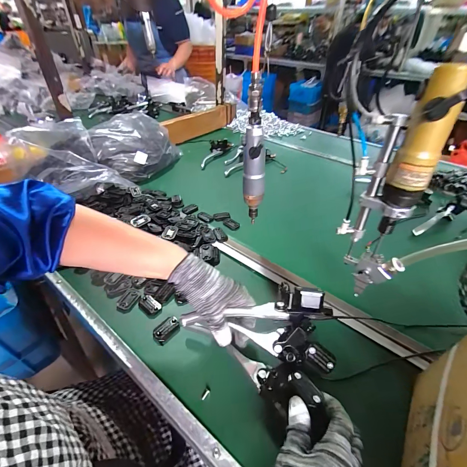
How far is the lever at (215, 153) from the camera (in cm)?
91.8
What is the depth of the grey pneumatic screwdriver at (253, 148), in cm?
43.2
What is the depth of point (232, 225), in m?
0.60
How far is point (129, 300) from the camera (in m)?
0.43
